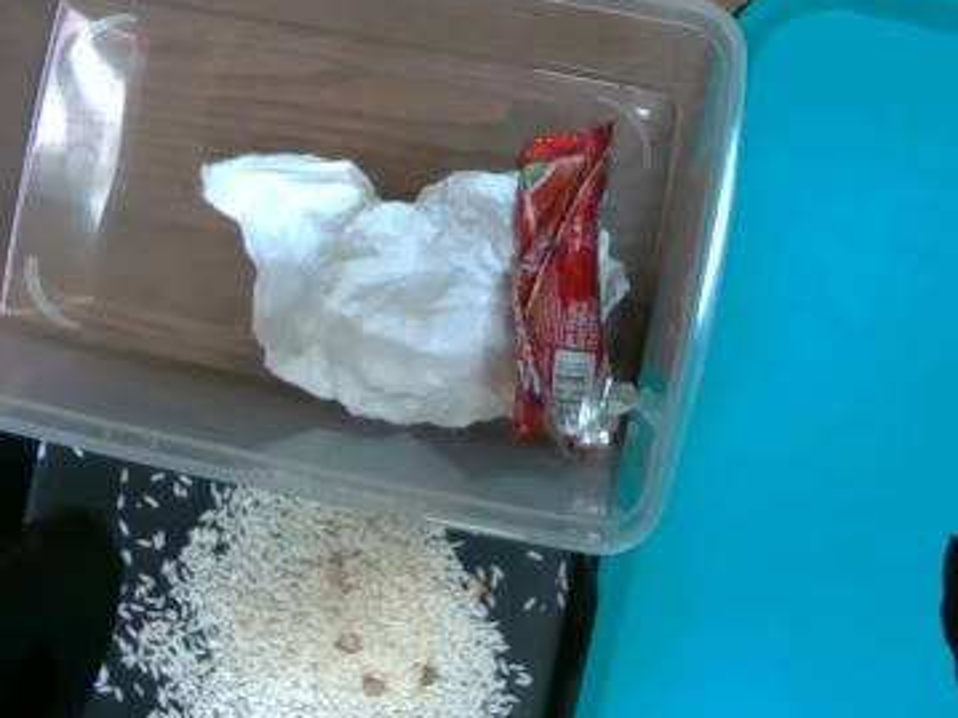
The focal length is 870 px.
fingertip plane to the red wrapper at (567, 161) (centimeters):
26.7
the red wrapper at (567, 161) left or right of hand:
right
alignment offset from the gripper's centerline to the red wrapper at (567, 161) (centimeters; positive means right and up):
[1.2, -5.6]
